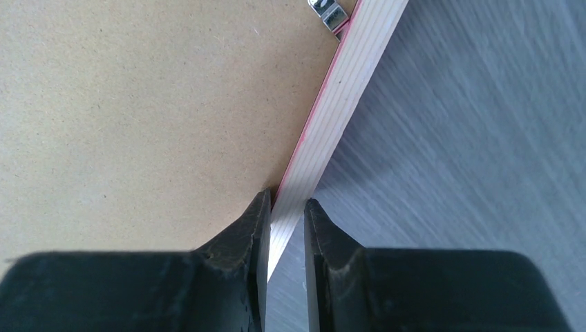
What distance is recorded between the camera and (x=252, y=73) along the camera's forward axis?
0.129 m

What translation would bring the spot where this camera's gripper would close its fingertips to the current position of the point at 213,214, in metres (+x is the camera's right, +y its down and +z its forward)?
(-0.044, 0.010, 0.022)

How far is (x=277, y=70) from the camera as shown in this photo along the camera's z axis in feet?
0.420

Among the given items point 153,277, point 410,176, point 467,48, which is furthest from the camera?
point 410,176

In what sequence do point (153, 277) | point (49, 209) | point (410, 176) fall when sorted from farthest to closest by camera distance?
point (49, 209)
point (410, 176)
point (153, 277)

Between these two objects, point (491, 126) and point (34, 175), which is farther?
point (34, 175)

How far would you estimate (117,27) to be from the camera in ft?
0.400

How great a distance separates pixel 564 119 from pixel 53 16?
0.744 ft

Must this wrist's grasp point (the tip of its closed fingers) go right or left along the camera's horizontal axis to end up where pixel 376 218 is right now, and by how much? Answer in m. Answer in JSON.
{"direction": "right", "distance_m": 0.050}

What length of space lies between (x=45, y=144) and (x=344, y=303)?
17.5cm

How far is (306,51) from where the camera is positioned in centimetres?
12.3

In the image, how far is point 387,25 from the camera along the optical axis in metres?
0.105

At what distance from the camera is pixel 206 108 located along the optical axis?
139 mm

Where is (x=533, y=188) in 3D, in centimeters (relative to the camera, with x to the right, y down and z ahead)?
(12.7, 1.1, 15.7)

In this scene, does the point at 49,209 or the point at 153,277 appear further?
the point at 49,209

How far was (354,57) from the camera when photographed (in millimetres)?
109

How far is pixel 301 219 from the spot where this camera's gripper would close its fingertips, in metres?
0.027

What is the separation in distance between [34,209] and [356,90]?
197 millimetres

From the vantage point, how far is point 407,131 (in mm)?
142

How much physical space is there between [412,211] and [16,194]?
0.227m

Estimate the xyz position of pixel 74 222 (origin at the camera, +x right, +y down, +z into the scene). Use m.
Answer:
(-0.135, 0.034, 0.180)

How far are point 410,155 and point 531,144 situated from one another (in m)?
0.058

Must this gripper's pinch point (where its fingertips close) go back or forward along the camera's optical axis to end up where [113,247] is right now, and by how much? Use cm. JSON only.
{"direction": "forward", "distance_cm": 4.2}

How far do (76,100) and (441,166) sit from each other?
18.1cm

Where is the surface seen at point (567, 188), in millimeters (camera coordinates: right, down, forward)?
(144, 11, 156)

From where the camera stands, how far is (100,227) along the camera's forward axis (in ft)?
0.597
